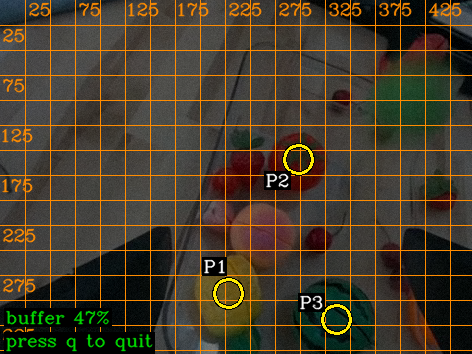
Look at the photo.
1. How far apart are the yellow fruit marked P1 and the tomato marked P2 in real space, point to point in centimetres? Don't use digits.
Thirteen centimetres.
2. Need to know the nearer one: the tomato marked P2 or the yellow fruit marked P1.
The yellow fruit.
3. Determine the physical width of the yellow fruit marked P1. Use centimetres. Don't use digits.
Five centimetres.
